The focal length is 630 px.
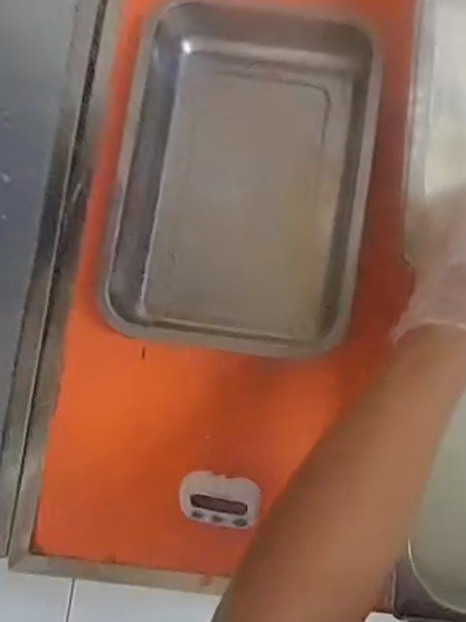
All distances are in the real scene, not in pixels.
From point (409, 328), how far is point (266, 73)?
34.2 cm

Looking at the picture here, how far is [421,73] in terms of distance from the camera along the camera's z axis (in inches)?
18.28

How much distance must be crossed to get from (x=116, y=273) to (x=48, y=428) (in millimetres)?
152

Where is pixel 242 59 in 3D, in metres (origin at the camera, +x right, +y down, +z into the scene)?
(0.013, -0.229, 0.631)

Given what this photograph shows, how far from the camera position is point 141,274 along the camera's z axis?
0.59 m

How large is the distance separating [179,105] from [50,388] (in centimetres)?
28.6

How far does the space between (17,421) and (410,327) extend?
374 millimetres

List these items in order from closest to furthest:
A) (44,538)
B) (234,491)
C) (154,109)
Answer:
(234,491)
(44,538)
(154,109)

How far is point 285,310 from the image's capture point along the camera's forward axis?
572mm

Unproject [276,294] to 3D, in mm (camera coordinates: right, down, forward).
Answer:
(41, -12, 574)

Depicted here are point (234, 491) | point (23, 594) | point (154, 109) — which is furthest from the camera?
point (23, 594)

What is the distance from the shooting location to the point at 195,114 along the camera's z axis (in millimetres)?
631

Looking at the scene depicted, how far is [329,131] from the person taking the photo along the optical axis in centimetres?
61.6

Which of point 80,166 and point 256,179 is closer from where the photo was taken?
point 256,179

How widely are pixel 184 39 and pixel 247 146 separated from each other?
0.422 ft

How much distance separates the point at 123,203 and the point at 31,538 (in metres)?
0.30

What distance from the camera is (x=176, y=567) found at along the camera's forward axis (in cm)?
55.9

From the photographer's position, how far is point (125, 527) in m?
0.57

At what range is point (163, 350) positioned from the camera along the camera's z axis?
1.897 ft

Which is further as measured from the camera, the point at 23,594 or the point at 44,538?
the point at 23,594

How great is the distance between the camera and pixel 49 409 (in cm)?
59.5

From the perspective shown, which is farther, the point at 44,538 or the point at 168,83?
the point at 168,83

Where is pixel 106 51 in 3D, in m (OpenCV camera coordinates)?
(-0.113, -0.238, 0.661)
